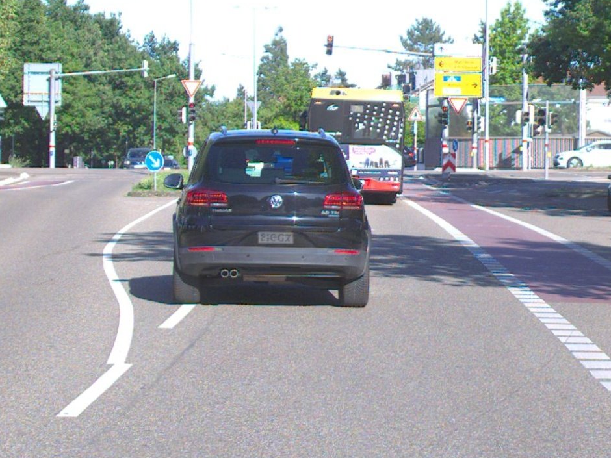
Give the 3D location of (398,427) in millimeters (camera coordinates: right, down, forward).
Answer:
(513, 1090, 12332)

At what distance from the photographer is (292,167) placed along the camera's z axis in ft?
65.8

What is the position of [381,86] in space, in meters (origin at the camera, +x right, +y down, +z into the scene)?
(1.99, -3.70, 57.82)

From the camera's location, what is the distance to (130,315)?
1960cm

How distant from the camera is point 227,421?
12460mm

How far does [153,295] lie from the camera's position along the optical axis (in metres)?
22.3

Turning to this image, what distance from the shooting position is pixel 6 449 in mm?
11273

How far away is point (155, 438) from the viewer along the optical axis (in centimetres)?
1175

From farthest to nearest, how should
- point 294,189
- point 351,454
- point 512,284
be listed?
point 512,284 > point 294,189 > point 351,454

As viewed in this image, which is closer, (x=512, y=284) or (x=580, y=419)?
(x=580, y=419)

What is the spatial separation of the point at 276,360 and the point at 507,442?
168 inches

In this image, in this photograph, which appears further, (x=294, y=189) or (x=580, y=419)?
(x=294, y=189)

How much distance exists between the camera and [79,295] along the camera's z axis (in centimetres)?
2260

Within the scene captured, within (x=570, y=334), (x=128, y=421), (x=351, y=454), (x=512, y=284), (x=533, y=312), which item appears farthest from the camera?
(x=512, y=284)

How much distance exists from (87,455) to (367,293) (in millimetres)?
9607

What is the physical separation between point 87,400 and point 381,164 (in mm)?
44600

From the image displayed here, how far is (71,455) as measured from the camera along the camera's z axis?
11.1 metres

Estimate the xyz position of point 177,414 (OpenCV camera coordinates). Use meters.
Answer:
(-0.73, 1.05, 12.78)

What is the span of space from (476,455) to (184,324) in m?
7.87

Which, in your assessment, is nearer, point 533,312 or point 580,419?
point 580,419

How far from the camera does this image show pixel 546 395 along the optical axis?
45.8 feet

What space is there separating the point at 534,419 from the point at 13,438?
304 cm

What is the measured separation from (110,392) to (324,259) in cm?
606
